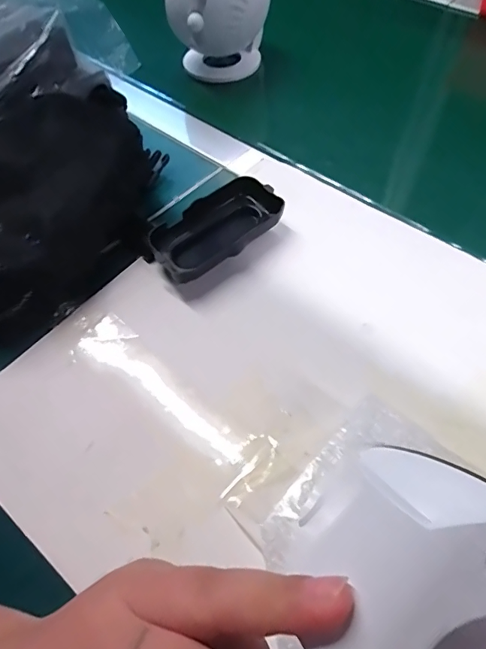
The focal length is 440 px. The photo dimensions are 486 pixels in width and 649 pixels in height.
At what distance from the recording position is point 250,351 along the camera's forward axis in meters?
0.31

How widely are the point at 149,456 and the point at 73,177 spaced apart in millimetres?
221

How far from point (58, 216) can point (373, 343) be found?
253 millimetres

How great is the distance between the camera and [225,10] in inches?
17.26

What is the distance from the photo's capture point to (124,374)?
0.31m

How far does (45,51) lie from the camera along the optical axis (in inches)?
14.88

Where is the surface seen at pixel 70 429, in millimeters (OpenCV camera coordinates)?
(-111, 68, 286)

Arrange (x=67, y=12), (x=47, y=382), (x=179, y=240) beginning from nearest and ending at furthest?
(x=47, y=382) → (x=179, y=240) → (x=67, y=12)

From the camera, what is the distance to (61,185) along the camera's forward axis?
334 mm

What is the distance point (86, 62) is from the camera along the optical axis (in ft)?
1.37

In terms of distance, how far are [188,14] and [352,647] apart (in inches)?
20.60

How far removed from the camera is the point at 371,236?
354 millimetres

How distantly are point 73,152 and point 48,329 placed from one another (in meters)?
0.14

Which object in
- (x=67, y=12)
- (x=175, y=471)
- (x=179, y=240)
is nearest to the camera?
(x=175, y=471)

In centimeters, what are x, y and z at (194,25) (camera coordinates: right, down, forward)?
(-4.9, -30.2, 44.5)

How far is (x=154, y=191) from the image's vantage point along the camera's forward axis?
404 mm

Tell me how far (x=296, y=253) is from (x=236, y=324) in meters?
0.08

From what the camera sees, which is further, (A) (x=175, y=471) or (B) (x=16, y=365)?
(B) (x=16, y=365)

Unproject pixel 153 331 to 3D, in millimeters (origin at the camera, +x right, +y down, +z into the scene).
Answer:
(-66, 5, 327)

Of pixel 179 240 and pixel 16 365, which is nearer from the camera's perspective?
pixel 16 365

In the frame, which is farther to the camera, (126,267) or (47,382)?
(126,267)

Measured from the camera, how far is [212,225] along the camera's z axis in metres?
0.37

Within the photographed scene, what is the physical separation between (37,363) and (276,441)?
0.578ft
